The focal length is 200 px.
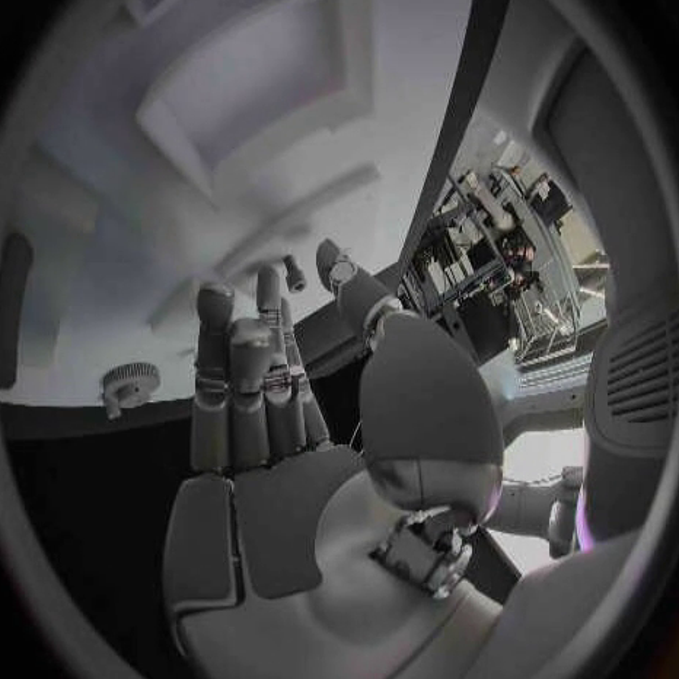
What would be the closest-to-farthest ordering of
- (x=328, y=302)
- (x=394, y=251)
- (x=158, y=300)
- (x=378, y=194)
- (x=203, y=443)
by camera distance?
(x=203, y=443) → (x=158, y=300) → (x=378, y=194) → (x=394, y=251) → (x=328, y=302)

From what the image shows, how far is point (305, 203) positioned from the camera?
99 millimetres

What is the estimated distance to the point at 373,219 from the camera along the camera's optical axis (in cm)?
14.6

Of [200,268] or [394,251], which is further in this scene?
[394,251]

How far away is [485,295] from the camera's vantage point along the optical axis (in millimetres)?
987

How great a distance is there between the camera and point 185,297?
0.106 meters

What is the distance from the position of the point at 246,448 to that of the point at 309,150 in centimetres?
11.1

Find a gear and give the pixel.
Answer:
[128, 379]

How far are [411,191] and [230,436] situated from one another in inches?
7.06

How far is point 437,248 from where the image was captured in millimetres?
1053

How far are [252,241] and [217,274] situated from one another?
0.099 ft

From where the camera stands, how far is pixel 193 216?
0.068 metres

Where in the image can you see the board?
[108, 246]

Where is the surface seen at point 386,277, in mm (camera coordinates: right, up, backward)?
(78, 81, -310)

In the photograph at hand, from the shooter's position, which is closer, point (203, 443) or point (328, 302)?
point (203, 443)

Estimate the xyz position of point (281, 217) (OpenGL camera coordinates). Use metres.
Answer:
(-0.033, 0.055, -0.101)

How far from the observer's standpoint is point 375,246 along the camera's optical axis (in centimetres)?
19.0

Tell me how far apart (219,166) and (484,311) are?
131.5 cm

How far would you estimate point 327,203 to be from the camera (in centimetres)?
10.7
